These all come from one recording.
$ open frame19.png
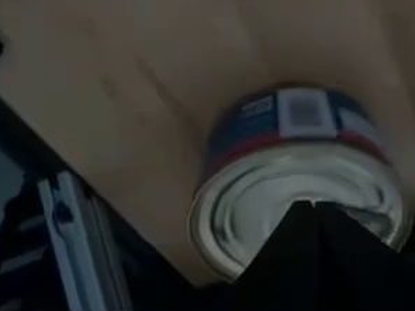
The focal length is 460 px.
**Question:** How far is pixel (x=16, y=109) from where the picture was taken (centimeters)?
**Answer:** Approximately 19.4 cm.

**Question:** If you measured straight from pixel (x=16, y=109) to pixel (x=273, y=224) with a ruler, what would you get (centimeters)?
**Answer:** Approximately 11.3 cm.

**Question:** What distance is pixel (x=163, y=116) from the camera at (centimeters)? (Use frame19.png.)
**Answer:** Approximately 19.0 cm.

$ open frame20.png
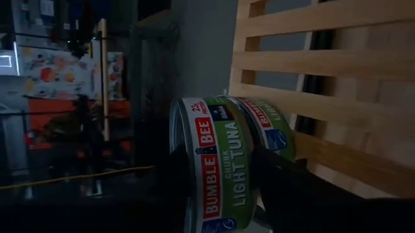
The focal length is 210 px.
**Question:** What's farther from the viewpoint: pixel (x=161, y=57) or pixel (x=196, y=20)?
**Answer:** Pixel (x=161, y=57).

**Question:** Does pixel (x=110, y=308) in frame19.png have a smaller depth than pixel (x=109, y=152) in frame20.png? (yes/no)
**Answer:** Yes.

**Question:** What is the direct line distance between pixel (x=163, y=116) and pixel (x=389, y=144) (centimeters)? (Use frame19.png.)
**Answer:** Approximately 9.7 cm.

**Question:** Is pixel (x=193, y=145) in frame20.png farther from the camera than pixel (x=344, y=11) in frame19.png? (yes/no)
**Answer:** No.

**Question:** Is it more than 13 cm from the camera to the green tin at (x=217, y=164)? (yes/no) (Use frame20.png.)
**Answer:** No.

